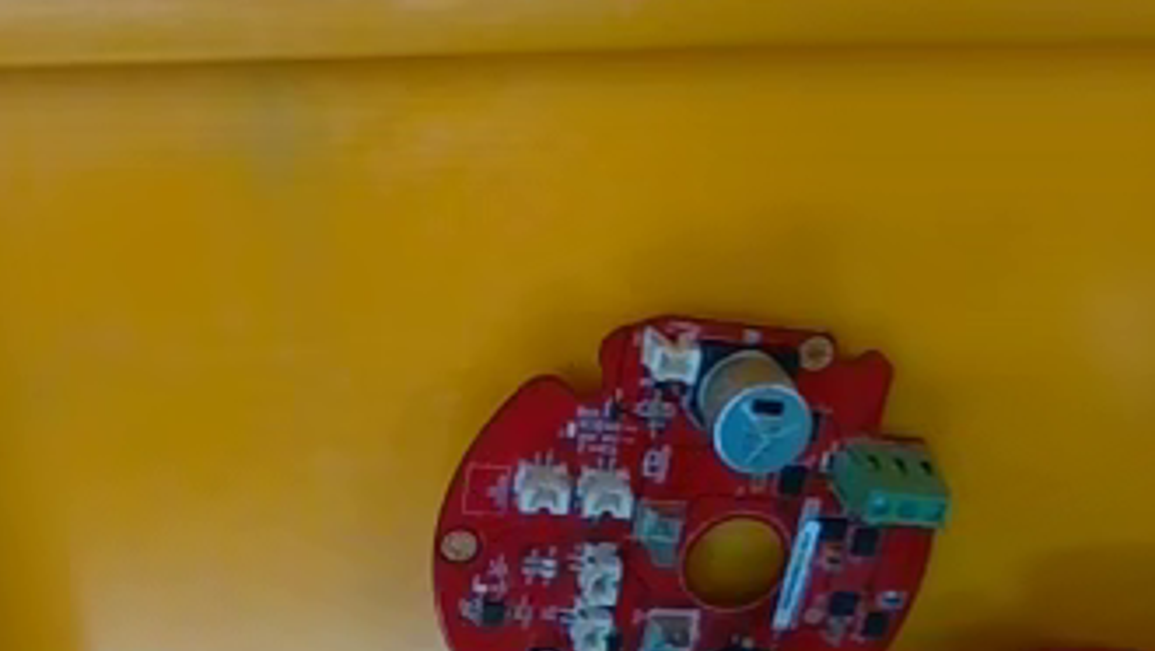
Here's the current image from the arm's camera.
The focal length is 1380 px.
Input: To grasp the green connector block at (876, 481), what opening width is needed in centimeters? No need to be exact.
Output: 2
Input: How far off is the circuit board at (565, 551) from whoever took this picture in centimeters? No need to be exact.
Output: 24
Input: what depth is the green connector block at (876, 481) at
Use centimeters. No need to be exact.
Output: 24
